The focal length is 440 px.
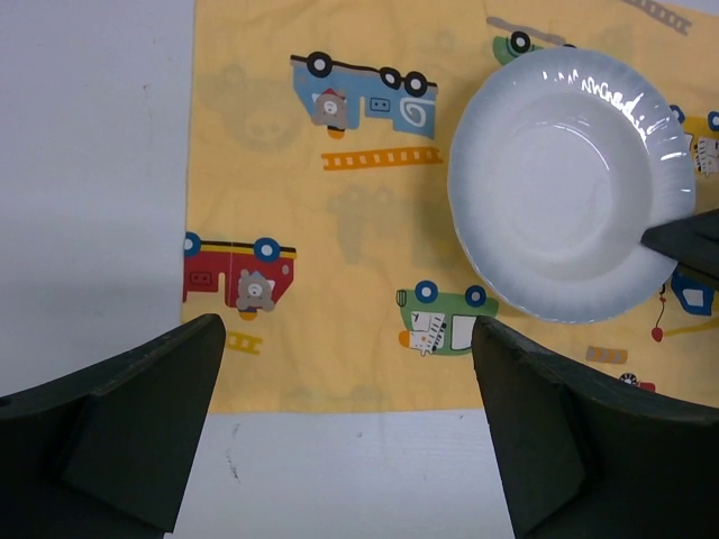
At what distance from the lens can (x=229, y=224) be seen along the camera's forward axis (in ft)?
1.012

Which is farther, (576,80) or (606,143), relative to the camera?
(606,143)

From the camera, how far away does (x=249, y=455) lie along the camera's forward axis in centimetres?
32.0

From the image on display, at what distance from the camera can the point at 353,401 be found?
13.16 inches

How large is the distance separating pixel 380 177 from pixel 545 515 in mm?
271

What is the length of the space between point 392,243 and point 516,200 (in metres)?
0.104

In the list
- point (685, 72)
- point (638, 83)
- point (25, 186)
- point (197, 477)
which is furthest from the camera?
point (685, 72)

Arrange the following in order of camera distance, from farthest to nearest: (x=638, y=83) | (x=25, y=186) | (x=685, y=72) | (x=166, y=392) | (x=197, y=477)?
(x=685, y=72), (x=638, y=83), (x=197, y=477), (x=25, y=186), (x=166, y=392)

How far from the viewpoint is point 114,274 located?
0.967 ft

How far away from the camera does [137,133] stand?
0.294 metres

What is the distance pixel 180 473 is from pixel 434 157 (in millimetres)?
284

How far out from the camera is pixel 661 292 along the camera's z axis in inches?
15.33

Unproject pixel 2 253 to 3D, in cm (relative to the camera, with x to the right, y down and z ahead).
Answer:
(-23.3, -1.4, 28.1)

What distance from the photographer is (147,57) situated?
293mm

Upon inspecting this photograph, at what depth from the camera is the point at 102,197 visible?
0.291 meters

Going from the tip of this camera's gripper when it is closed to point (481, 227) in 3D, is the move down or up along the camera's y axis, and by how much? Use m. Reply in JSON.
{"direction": "up", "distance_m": 0.051}

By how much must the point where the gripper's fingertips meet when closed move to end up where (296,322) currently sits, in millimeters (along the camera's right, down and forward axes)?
(-43, 18, 173)

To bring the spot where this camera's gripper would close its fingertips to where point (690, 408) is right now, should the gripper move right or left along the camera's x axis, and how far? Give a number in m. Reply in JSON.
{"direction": "right", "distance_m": 0.061}

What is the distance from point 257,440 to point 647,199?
358 millimetres

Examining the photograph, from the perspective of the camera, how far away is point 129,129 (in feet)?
0.961

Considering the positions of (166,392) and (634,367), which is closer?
(166,392)

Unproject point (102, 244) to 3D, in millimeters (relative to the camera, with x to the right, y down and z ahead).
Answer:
(-175, -21, 292)

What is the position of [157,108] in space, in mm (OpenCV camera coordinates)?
(-139, -114, 296)

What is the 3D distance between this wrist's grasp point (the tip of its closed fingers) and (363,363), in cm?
19.2

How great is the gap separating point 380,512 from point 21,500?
12.80 inches

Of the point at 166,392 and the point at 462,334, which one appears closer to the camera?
the point at 166,392

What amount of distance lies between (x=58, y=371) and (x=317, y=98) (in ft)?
0.849
